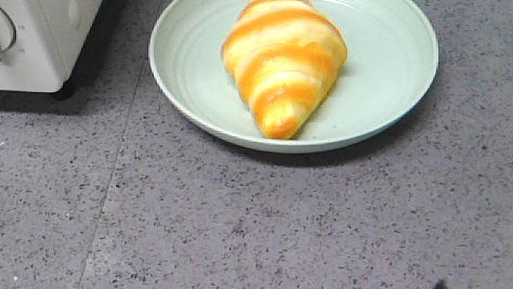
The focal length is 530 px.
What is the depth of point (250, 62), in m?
0.34
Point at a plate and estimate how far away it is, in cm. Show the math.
Location: (389, 70)
Edge pixels: (149, 57), (437, 57)
Size in pixels = 437 - 149 = 288 px
Physical size ~ 19.2 cm
Distance = focal length * physical size / size in pixels = 530 * 19.2 / 288 = 35.3 cm
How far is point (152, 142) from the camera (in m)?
0.35
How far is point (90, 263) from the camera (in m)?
0.30
